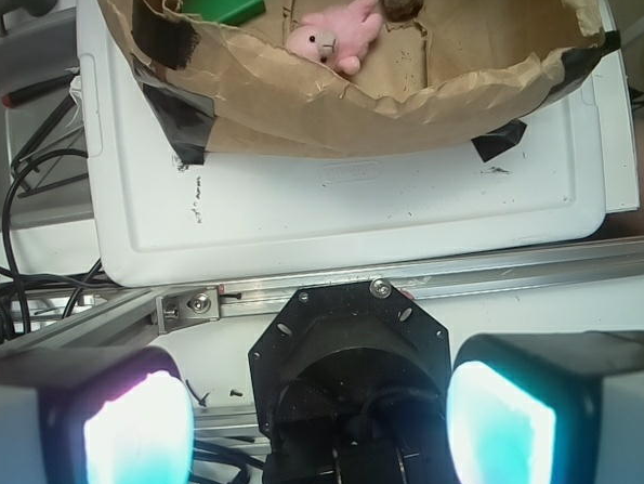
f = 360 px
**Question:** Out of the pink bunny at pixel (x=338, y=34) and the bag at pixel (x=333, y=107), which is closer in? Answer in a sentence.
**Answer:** Between the pink bunny at pixel (x=338, y=34) and the bag at pixel (x=333, y=107), the lens is nearest to the bag.

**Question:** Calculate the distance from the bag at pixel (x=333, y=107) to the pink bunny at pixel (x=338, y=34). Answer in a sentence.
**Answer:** The Euclidean distance from the bag at pixel (x=333, y=107) to the pink bunny at pixel (x=338, y=34) measures 13 centimetres.

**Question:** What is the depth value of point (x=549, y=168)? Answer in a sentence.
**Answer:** Seen from the camera, point (x=549, y=168) lies at a depth of 28 centimetres.

